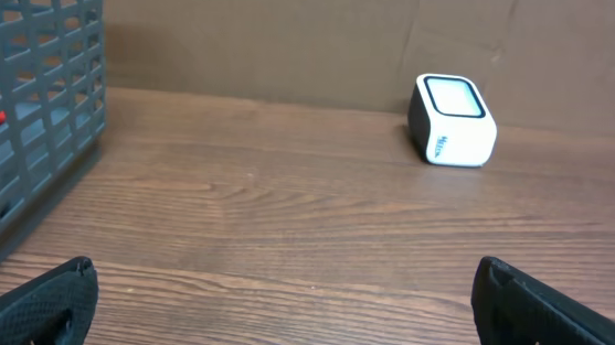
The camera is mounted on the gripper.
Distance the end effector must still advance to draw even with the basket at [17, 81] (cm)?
19 cm
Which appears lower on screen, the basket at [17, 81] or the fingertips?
the fingertips
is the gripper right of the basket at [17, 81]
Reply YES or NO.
YES
